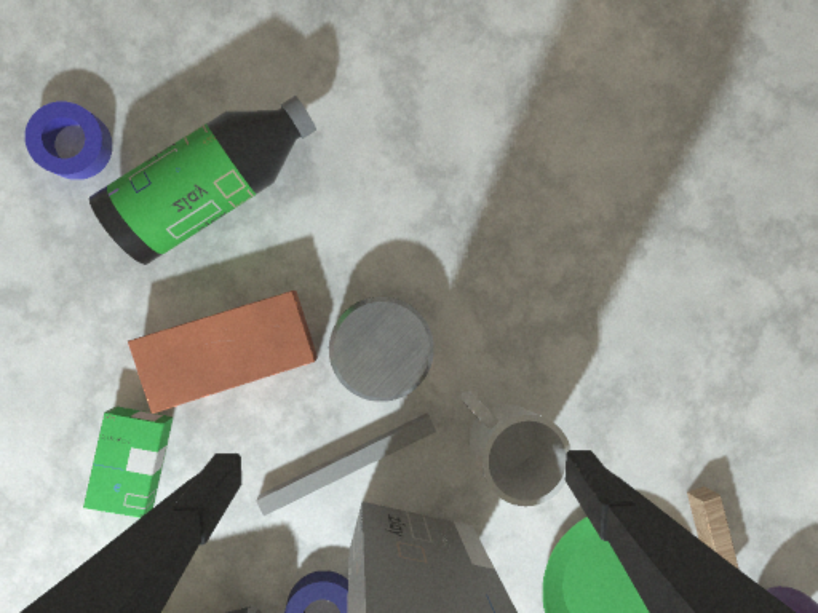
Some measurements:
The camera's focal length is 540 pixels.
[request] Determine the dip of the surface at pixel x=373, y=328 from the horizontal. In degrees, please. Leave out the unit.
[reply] 0
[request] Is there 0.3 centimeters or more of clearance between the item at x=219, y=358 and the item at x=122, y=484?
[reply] yep
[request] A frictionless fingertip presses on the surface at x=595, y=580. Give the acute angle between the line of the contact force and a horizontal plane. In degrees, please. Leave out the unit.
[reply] 90
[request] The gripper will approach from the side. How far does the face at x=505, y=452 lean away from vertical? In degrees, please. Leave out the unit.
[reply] 90
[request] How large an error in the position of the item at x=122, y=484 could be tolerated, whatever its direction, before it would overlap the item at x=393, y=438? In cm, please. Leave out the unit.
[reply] 8.2
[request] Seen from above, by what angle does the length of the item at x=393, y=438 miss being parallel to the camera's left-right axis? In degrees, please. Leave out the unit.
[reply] 25
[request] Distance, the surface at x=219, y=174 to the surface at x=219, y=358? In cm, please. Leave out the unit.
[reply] 14.0
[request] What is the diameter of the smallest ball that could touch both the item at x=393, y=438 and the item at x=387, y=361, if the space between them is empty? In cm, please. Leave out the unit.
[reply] 2.8
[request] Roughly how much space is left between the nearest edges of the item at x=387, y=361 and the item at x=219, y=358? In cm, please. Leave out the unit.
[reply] 1.1
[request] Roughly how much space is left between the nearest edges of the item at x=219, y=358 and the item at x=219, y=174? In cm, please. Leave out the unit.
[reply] 5.2
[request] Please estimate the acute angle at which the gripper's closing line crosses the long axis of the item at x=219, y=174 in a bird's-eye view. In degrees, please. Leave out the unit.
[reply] 34
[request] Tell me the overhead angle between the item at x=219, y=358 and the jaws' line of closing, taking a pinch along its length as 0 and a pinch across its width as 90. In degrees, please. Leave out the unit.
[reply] 17
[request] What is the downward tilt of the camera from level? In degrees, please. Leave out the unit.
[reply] 84
